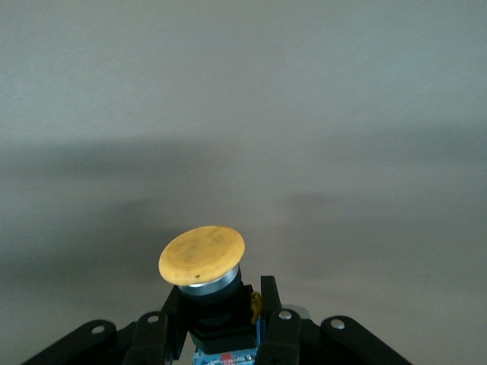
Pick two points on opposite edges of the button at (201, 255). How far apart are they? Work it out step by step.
Physical span ≈ 3.9 cm
Edges: (158, 264), (245, 247)
Span in the image = √((245 - 158)² + (264 - 247)²) = 89 px
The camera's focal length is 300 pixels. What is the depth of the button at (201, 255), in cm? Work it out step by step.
Distance = focal length × physical span / span in the image = 300 × 3.9 / 89 = 13.1 cm
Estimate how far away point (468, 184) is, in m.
0.26
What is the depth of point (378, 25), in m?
0.23
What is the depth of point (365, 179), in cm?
26.1
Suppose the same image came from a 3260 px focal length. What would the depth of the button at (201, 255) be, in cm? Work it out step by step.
Distance = focal length × physical span / span in the image = 3260 × 3.9 / 89 = 142.9 cm
